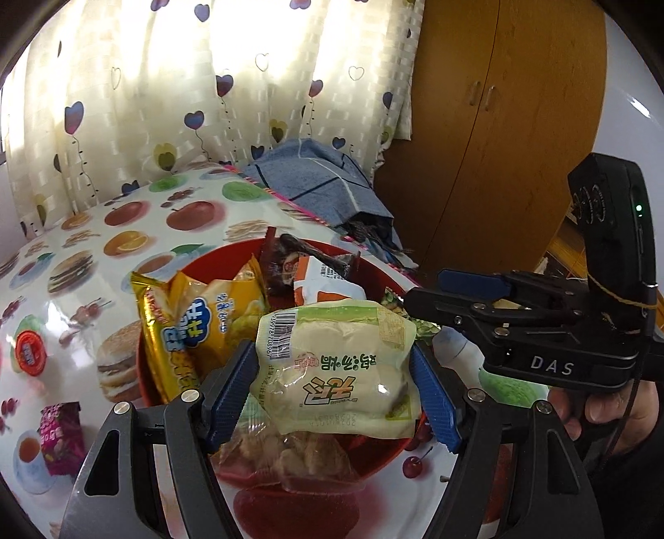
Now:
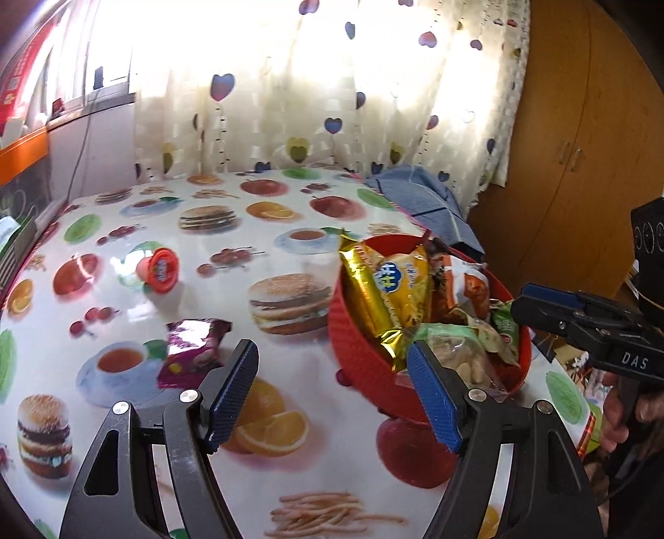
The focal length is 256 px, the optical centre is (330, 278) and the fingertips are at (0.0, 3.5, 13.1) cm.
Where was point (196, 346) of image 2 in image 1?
[52, 438]
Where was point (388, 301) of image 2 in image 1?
[178, 367]
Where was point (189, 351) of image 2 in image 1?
[49, 442]
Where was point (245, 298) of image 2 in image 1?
[96, 364]
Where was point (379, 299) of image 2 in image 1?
[167, 365]
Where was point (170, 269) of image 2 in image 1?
[36, 349]
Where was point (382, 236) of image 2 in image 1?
[212, 252]
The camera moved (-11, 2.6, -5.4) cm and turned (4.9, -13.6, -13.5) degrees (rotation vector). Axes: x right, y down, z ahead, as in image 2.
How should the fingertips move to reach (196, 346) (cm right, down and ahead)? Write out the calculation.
Same point in image 1: (52, 438)
Lens distortion: too large to triangulate
Depth ~ 15.9 cm
Right of the camera ~ -9.4 cm
Down from the camera ~ 4.8 cm
From the fingertips = (right, down, depth) - fingertips = (-9.4, 4.8, 15.9) - (0.0, 3.5, 13.1) = (-9.4, 1.3, 2.8) cm
Would the fingertips close on that exact spot? no
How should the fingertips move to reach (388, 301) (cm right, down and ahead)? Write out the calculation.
Same point in image 1: (178, 367)
Lens distortion: too large to triangulate
Depth ~ 18.8 cm
Right of the camera = (x - centre x) * depth / focal length = (388 - 330) * 18.8 / 256 = 4.3 cm
Down from the camera = (y - centre y) * depth / focal length = (301 - 278) * 18.8 / 256 = 1.7 cm
From the fingertips = (right, down, depth) - fingertips = (4.3, 1.7, 18.8) - (0.0, 3.5, 13.1) = (4.3, -1.8, 5.7) cm
Would the fingertips close on that exact spot? no
